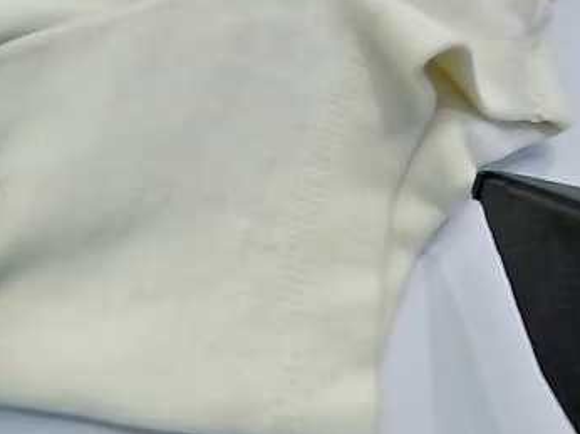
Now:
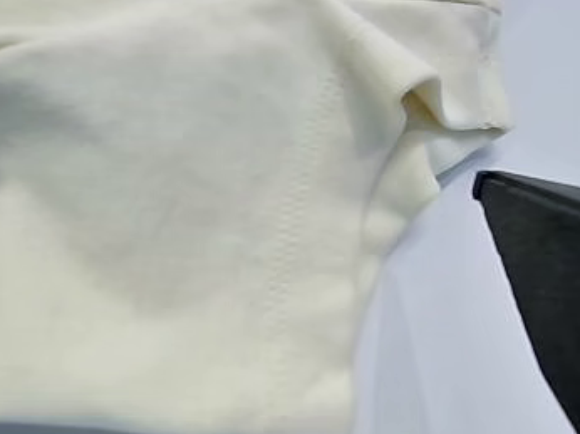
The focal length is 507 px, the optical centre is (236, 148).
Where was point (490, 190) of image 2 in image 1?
on the gripper
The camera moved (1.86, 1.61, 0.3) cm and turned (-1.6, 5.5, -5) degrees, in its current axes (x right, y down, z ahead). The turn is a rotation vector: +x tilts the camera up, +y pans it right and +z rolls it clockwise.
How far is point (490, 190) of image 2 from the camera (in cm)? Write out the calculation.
Same point in image 1: it moves with the camera, so can't triangulate
Estimated depth ≈ 9.4 cm
